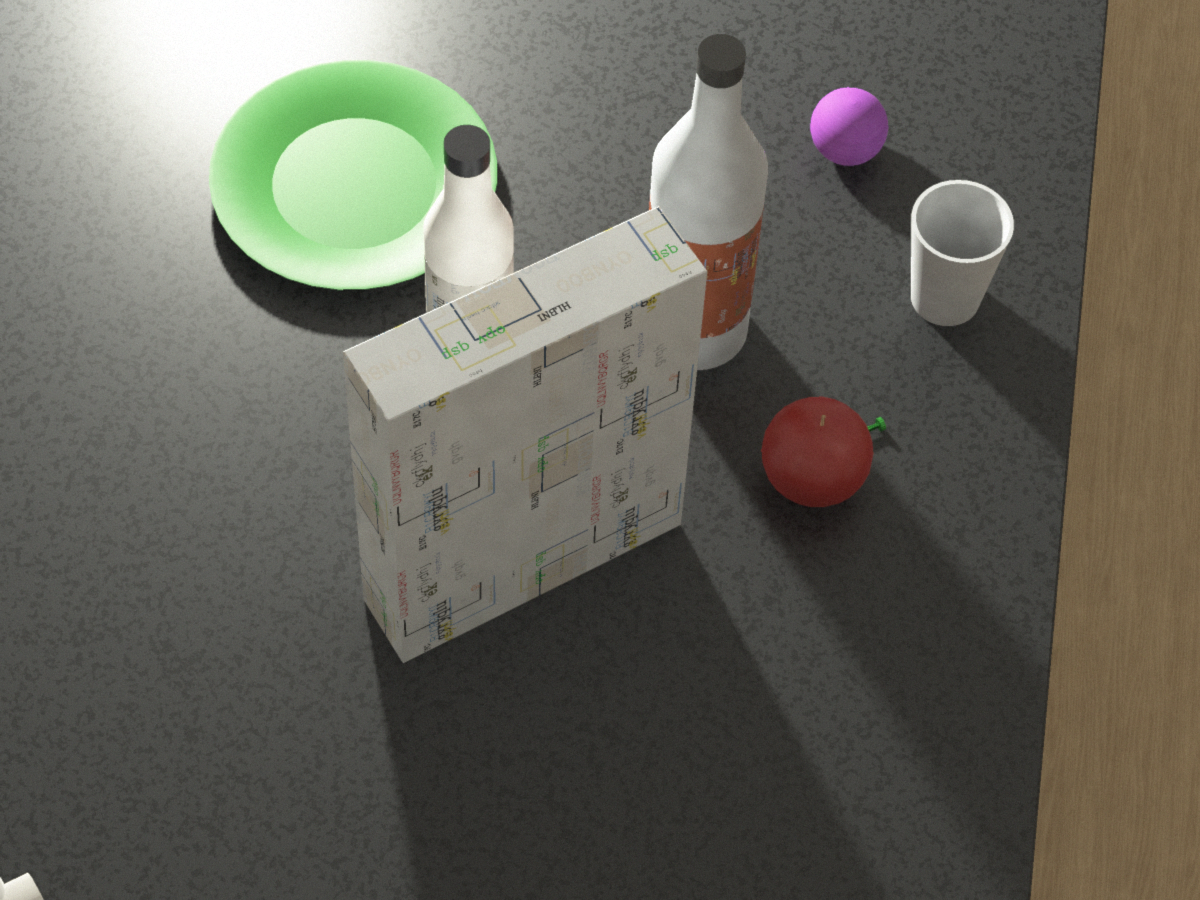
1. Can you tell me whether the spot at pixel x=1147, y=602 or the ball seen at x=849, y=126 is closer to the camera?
The ball seen at x=849, y=126.
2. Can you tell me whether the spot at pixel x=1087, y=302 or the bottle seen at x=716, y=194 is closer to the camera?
The bottle seen at x=716, y=194.
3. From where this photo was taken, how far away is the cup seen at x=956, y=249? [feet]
7 feet.
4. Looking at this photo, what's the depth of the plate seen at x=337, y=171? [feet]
7 feet.
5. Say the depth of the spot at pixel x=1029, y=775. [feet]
6 feet.
